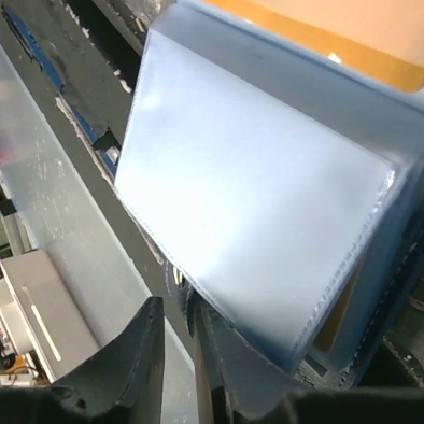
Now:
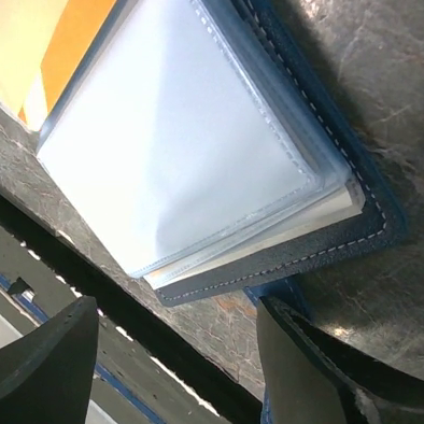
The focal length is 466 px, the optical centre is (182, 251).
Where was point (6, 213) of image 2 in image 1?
[104, 33]
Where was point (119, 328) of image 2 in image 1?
hidden
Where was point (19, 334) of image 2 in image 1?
[98, 209]
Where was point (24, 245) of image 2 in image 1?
[117, 74]
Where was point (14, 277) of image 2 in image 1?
[103, 129]
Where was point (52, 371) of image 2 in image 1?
on the gripper
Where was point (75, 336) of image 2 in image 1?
on the gripper
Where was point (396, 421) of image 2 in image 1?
on the gripper
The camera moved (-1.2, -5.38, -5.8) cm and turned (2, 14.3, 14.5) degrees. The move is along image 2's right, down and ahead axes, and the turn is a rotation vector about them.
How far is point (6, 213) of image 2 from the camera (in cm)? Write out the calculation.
Same point in image 1: (104, 33)
Lens distortion: small
Corrected for the turn = (104, 33) rotated by (-2, -14.3, -14.5) degrees = (-76, 77)
Parallax in y = 77 - 213 = -136 px
Pixels from centre = 77 - 251 = -174 px
Depth = (focal length * move down - pixels from centre * move ahead) / parallax = (466 * (-5.38) - (-174) * (-5.8)) / (-136) = (-2507.08 - 1009.2) / (-136) = -3516.28 / (-136) = 25.9 cm
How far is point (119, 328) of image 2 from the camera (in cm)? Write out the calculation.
Same point in image 1: hidden, so can't triangulate
Depth by eye ~ 23.7 cm
